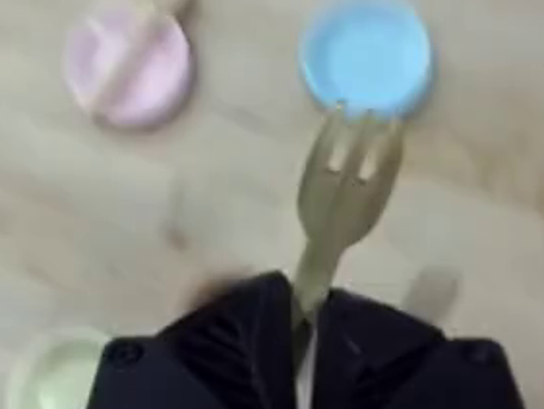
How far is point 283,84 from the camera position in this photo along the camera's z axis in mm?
446

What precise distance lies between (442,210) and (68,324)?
0.232 meters

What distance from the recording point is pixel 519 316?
39.2cm

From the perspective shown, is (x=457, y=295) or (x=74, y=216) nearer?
(x=457, y=295)

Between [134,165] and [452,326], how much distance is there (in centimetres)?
21.5

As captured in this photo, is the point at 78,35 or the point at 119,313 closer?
the point at 119,313

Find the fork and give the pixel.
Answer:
(333, 188)

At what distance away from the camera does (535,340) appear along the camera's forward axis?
38.8 centimetres

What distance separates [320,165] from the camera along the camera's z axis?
19.2cm

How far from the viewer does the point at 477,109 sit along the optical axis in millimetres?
426

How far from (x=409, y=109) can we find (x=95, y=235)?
205 millimetres

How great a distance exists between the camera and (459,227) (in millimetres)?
409

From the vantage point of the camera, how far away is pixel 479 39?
437 mm

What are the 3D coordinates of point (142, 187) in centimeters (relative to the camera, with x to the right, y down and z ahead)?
(-8.0, -1.0, 44.1)

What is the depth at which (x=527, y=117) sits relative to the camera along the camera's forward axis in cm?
42.1

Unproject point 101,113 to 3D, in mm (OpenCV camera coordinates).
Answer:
(-105, -56, 446)

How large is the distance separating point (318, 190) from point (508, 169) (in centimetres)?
25.5
